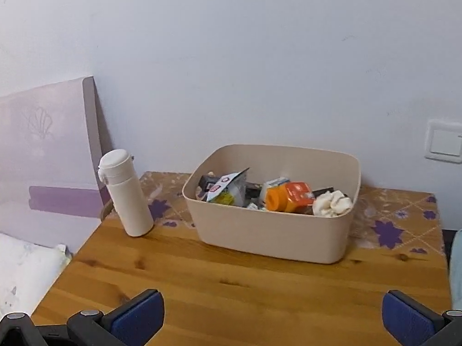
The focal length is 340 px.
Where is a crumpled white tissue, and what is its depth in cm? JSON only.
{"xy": [331, 204], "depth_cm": 56.4}
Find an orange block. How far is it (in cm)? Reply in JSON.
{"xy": [292, 197], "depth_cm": 58.0}
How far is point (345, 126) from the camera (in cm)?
65.8
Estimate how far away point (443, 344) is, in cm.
7.0
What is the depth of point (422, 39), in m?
0.52
